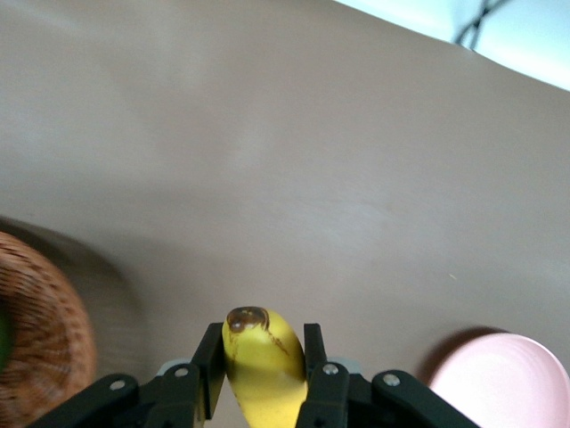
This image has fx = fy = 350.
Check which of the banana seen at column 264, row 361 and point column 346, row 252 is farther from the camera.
Point column 346, row 252.
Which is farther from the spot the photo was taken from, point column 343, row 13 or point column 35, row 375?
Point column 343, row 13.
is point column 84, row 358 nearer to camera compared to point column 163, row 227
Yep.
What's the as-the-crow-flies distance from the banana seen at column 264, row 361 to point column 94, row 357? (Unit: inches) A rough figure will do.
13 inches.
